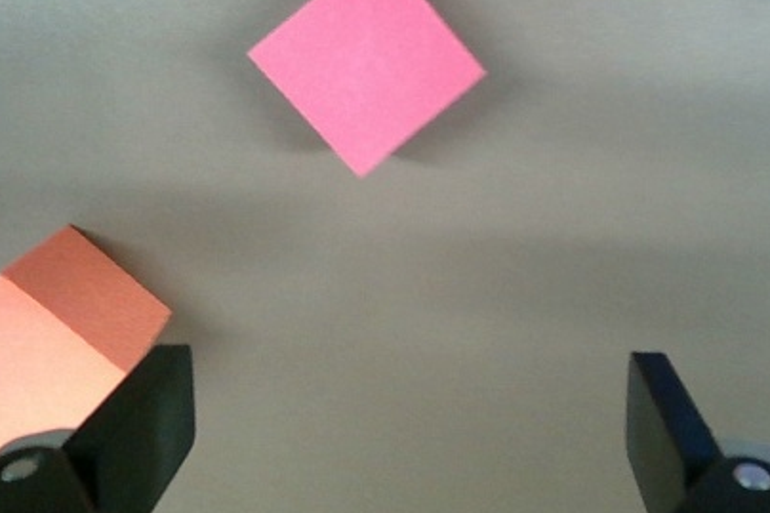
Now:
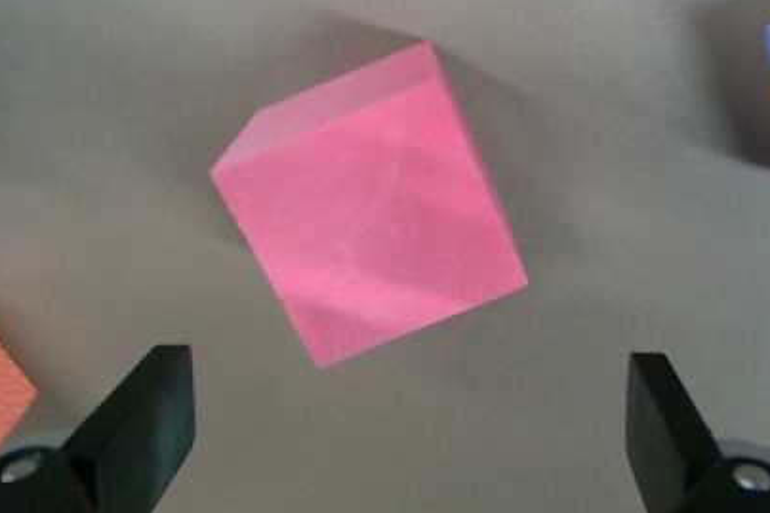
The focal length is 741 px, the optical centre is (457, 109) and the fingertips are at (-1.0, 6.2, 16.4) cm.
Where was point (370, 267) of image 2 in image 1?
[373, 92]
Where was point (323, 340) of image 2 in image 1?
[355, 152]
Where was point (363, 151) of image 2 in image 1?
[344, 10]
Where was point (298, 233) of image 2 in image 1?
[316, 78]
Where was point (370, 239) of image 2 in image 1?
[367, 71]
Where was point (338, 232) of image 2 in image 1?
[344, 70]
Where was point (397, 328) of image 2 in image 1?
[404, 131]
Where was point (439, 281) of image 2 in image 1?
[423, 89]
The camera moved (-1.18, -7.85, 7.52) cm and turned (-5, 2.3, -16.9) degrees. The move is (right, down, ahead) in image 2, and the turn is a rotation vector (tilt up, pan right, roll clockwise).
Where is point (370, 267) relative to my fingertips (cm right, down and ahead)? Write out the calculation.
Same point in image 1: (373, 92)
Lens distortion: small
Without the rotation = (373, 92) rotated by (5, -2.3, 16.9) degrees = (361, -1)
Disparity in y = -1 - 267 = -268 px
Pixels from centre = -1 - 109 = -110 px
Depth = (focal length * move down - pixels from centre * move ahead) / disparity = (741 * (-7.85) - (-110) * 7.52) / (-268) = (-5816.85 - (-827.2)) / (-268) = -4989.65 / (-268) = 18.6 cm
Right of the camera = (x - centre x) * depth / focal length = (370 - 457) * 18.6 / 741 = -2.2 cm
Down from the camera = (y - centre y) * depth / focal length = (267 - 109) * 18.6 / 741 = 4.0 cm
From the fingertips = (right, down, depth) - fingertips = (-2.2, 4.0, 18.6) - (-1.0, 6.2, 16.4) = (-1.2, -2.2, 2.2) cm
Would closing now pinch that exact spot? no
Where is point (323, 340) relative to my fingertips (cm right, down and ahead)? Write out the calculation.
Same point in image 1: (355, 152)
Lens distortion: small
Without the rotation = (355, 152) rotated by (5, -2.3, 16.9) degrees = (326, 52)
Disparity in y = 52 - 340 = -288 px
Pixels from centre = 52 - 109 = -57 px
Depth = (focal length * move down - pixels from centre * move ahead) / disparity = (741 * (-7.85) - (-57) * 7.52) / (-288) = (-5816.85 - (-428.64)) / (-288) = -5388.21 / (-288) = 18.7 cm
Right of the camera = (x - centre x) * depth / focal length = (323 - 457) * 18.7 / 741 = -3.4 cm
Down from the camera = (y - centre y) * depth / focal length = (340 - 109) * 18.7 / 741 = 5.8 cm
From the fingertips = (right, down, depth) - fingertips = (-3.4, 5.8, 18.7) - (-1.0, 6.2, 16.4) = (-2.4, -0.4, 2.3) cm
Would closing now pinch that exact spot? no
